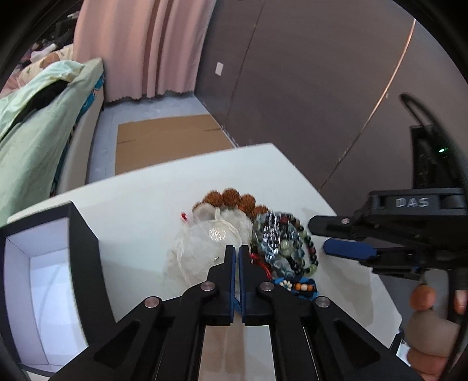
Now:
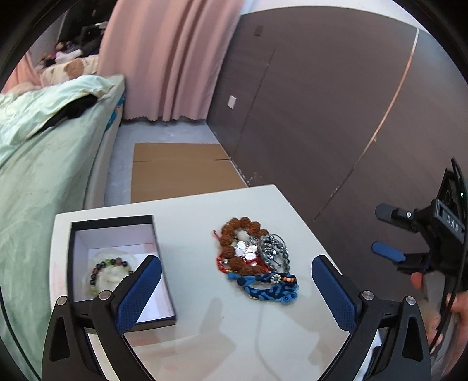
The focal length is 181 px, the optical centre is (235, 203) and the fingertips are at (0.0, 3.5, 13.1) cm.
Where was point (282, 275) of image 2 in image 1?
[294, 281]
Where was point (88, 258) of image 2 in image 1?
[30, 271]
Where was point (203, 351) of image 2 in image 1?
out of view
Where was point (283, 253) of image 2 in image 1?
[294, 241]
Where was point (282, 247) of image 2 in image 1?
[292, 231]
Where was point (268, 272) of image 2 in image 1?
[272, 276]
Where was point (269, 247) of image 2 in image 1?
[271, 233]
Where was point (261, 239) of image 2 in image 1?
[257, 221]
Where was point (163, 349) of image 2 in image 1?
out of view
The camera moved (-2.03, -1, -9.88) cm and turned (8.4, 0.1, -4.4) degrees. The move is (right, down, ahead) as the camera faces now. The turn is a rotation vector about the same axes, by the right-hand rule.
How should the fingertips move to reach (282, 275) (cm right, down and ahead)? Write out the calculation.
Match in image 1: (294, 281)
Lens distortion: noticeable, but triangulation still works here
Without the rotation = (294, 281) rotated by (-8.4, -0.1, 4.4) degrees = (291, 320)
Disparity in y = 320 − 275 = 45 px
Pixels from centre = 320 − 203 = 117 px
Depth = (focal length × move down − pixels from centre × move ahead) ÷ disparity = (181 × (-1) − 117 × (-9.88)) ÷ 45 = (-181 − (-1155.96)) ÷ 45 = 974.96 ÷ 45 = 21.7 cm
Right of the camera ≈ 6.2 cm
Down from the camera ≈ 9.4 cm
Offset = (right, down, depth) − fingertips = (6.2, 9.4, 21.7) − (0.0, 3.5, 13.1) = (6.2, 5.9, 8.6) cm
Would the fingertips close on that exact spot? no
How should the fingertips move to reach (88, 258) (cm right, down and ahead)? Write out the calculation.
Match in image 1: (30, 271)
Lens distortion: too large to triangulate
Depth by eye ≈ 16.3 cm
Right of the camera ≈ -18.5 cm
Down from the camera ≈ 6.9 cm
Offset = (right, down, depth) − fingertips = (-18.5, 6.9, 16.3) − (0.0, 3.5, 13.1) = (-18.5, 3.4, 3.2) cm
Would the fingertips close on that exact spot? no
